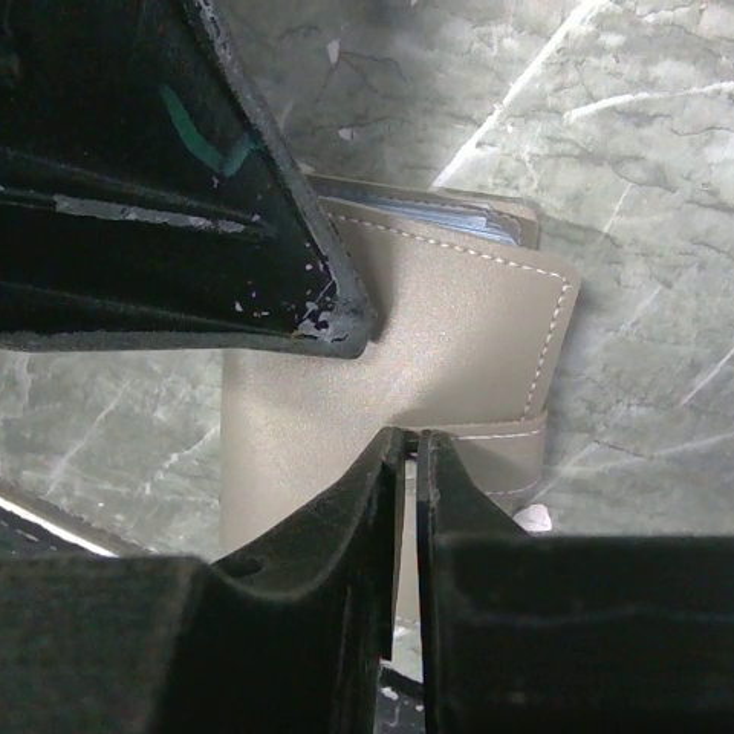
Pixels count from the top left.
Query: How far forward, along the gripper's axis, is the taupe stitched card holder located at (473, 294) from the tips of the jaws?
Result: about 0.9 in
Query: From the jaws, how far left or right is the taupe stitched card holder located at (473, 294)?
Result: right 0.5 in
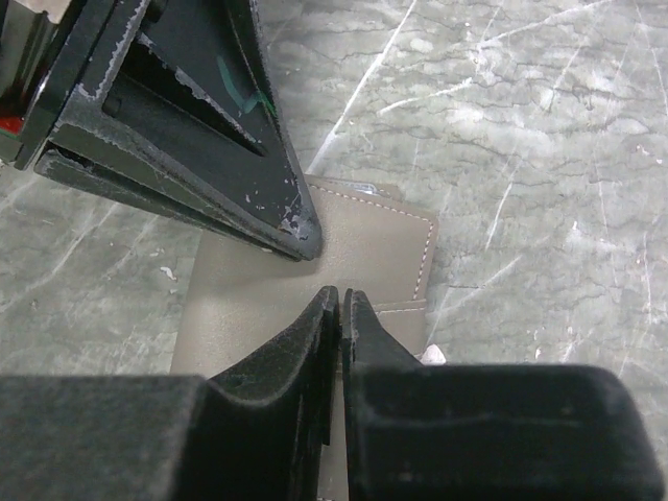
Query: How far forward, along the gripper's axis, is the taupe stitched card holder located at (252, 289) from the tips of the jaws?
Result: about 0.3 in
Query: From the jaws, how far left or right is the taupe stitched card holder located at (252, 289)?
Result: left 1.2 in
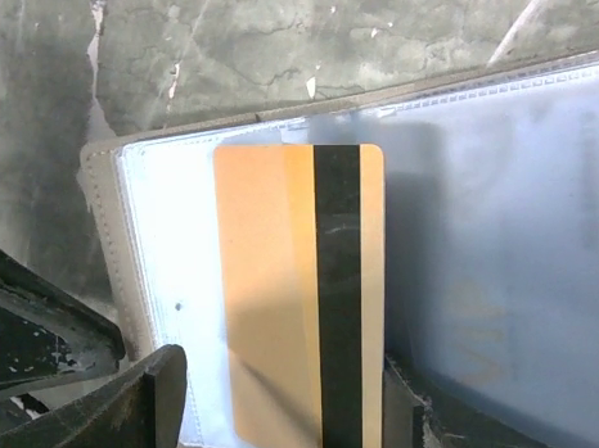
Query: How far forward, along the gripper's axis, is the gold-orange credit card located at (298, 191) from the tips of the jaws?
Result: about 0.7 in
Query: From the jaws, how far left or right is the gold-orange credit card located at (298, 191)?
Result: right 0.2 in
